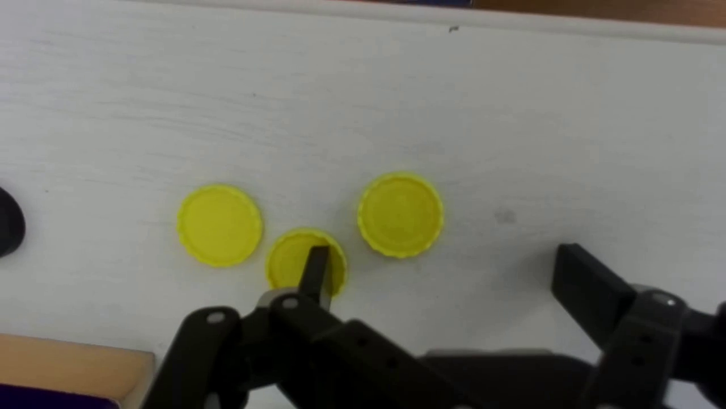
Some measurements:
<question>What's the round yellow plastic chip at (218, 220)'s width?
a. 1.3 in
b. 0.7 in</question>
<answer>a. 1.3 in</answer>
